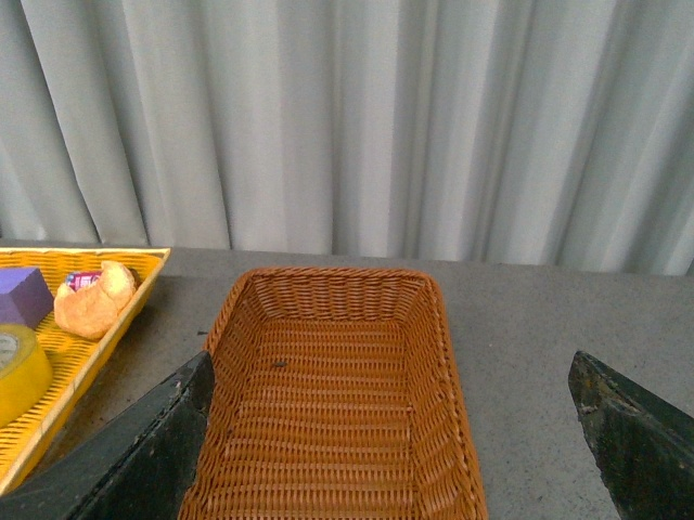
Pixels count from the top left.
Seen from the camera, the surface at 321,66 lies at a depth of 57.2 centimetres.
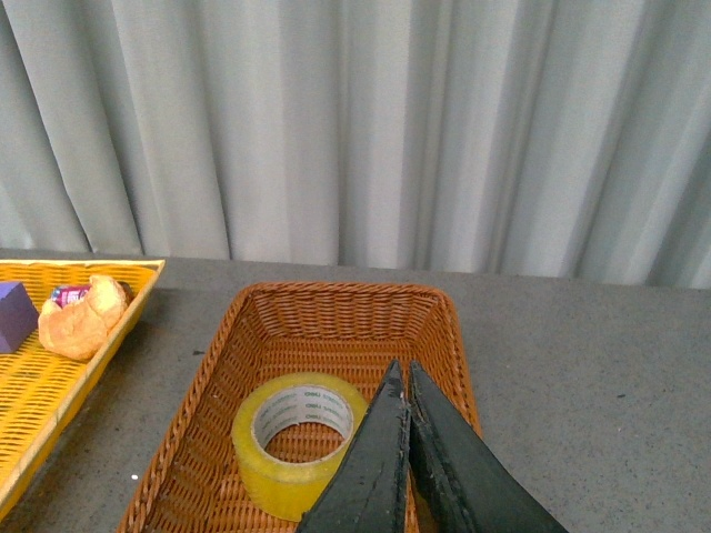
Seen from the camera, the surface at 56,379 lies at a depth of 46.6 centimetres.
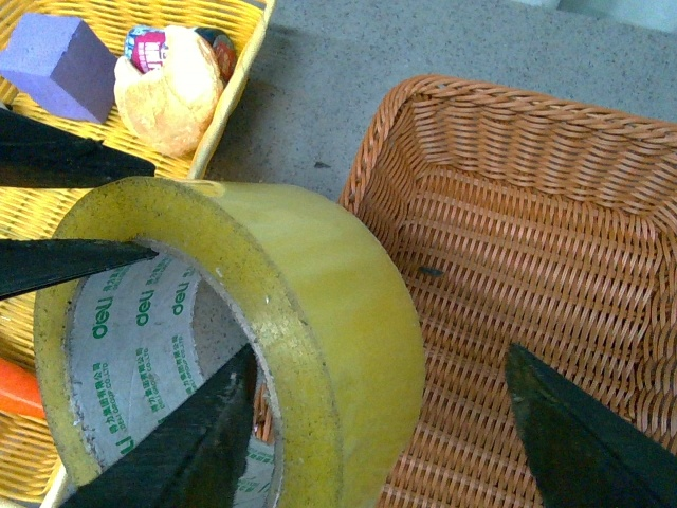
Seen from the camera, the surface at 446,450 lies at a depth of 25.9 centimetres.
